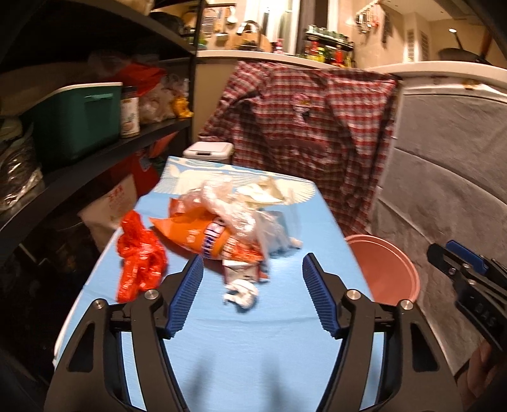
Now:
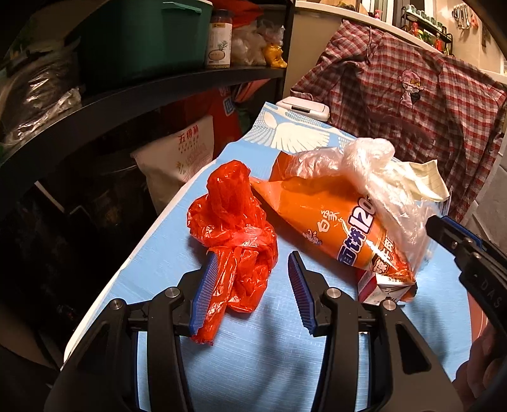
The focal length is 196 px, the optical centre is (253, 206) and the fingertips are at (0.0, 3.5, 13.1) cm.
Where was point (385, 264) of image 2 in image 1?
[229, 253]
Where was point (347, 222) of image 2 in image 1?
[203, 233]
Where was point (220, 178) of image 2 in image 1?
[125, 221]
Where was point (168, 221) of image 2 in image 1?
[108, 255]
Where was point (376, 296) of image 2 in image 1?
[233, 275]
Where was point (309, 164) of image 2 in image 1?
[185, 202]
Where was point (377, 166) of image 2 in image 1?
[222, 193]
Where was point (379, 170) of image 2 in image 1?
[224, 195]
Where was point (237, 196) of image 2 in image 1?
[135, 229]
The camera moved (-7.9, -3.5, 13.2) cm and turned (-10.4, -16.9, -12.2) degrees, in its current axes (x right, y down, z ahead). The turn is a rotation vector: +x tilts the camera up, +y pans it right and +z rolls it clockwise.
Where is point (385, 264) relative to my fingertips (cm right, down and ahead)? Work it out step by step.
In image 1: (229, 253)
Lens distortion: too large to triangulate
Depth by eye ≈ 13.8 cm
Right of the camera ≈ 11.6 cm
Down from the camera ≈ 5.2 cm
From the fingertips = (right, down, depth) - fingertips = (11.6, 5.2, 13.8) - (0.0, 3.5, 13.1) = (11.6, 1.7, 0.7) cm
Is that point where the fingertips would close? no
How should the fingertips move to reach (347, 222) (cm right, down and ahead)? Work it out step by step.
In image 1: (203, 233)
Lens distortion: too large to triangulate
Depth by eye ≈ 17.2 cm
Right of the camera ≈ 9.0 cm
Down from the camera ≈ 1.5 cm
From the fingertips = (right, down, depth) - fingertips = (9.0, 1.5, 17.2) - (0.0, 3.5, 13.1) = (9.0, -2.0, 4.1) cm
Is that point where the fingertips would close? no
